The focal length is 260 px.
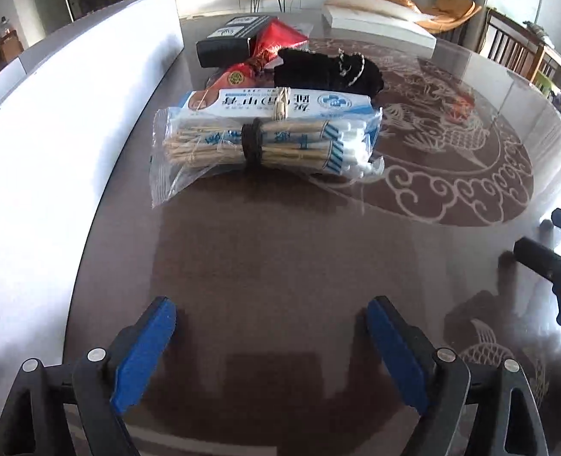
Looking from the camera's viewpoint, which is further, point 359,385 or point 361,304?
point 361,304

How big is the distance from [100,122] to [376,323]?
0.21m

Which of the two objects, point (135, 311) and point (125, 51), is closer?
point (135, 311)

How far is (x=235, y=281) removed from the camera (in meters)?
0.13

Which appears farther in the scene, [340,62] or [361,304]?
[340,62]

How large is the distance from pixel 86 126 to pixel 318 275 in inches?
6.64

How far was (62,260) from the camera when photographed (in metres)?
0.11

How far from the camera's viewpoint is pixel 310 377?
0.10 m

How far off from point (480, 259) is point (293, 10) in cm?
281.7

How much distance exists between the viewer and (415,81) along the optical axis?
9.98 inches

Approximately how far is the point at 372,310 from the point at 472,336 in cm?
7.1

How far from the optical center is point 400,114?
0.21 m

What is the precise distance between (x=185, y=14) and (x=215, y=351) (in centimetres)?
305.4

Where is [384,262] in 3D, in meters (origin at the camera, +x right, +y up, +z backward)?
(0.056, -0.019, -0.134)

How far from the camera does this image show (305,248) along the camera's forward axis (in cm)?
13.8

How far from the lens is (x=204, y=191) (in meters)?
0.16

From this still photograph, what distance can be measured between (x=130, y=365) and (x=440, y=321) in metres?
0.14

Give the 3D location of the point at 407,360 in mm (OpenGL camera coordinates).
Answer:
(43, -44, -73)

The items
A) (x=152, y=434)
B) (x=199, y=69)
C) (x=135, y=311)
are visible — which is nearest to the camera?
(x=152, y=434)

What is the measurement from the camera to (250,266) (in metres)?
0.13

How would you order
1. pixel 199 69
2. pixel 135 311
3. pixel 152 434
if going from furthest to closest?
pixel 199 69
pixel 135 311
pixel 152 434

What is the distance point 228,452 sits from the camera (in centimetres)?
8.3

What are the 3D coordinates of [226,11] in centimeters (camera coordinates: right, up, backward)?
(-50.5, 217.8, -195.7)
